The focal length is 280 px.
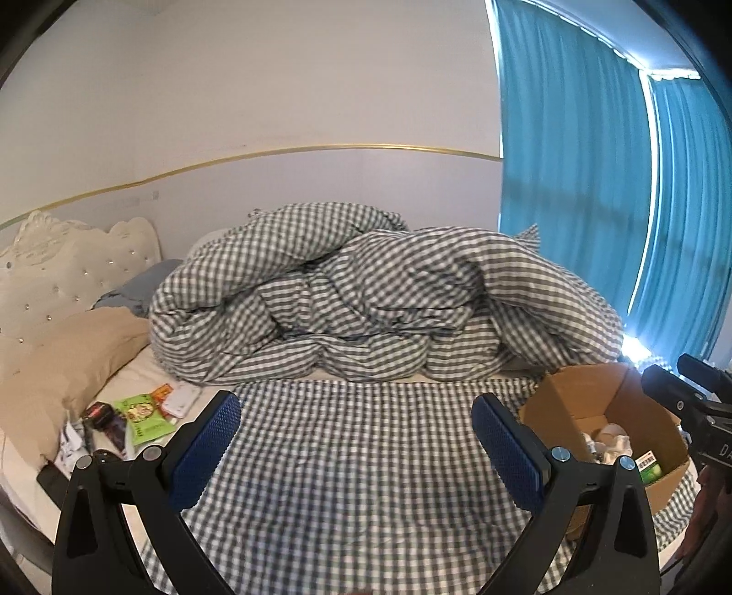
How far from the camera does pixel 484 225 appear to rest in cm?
133.4

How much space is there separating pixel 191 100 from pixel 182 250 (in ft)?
3.00

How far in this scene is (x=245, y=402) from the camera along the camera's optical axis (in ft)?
1.87

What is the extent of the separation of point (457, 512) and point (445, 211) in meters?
1.31

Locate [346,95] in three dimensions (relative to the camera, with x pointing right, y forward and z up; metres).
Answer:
(-0.042, 1.069, 1.049)

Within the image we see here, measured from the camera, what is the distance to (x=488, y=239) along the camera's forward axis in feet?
1.60

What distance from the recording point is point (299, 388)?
2.027 ft

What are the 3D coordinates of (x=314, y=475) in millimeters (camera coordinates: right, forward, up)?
(-70, 421, -276)

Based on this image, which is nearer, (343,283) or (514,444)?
(514,444)

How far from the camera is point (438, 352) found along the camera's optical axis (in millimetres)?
627

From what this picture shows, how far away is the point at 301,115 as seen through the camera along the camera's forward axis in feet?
3.67

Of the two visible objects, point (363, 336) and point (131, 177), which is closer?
point (363, 336)

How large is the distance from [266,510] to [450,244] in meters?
0.57

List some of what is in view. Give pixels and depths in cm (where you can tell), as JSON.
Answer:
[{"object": "green-and-white packet", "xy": [650, 468]}, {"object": "green packet", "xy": [144, 414], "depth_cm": 45.2}, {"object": "white flat case", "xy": [181, 403], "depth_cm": 54.2}, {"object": "checked sheet", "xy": [357, 458], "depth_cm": 45.6}, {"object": "white tufted headboard", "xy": [55, 270]}, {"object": "bunched checked duvet", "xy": [366, 298], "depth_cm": 57.3}]

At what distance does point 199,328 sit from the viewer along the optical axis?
1.705ft

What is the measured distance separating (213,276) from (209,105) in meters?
1.29

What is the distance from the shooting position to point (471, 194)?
1267 mm

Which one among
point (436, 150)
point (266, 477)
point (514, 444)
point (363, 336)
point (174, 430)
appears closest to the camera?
point (514, 444)
